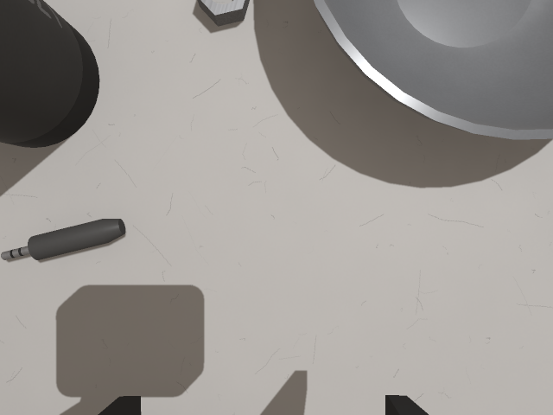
### How far does the camera sit from the plug at (69, 239)?
~15.2 cm

### How far does the camera sit from the point at (257, 30)?
~16.2 cm

### How far does the camera sit from the point at (474, 253)?
~16.6 cm

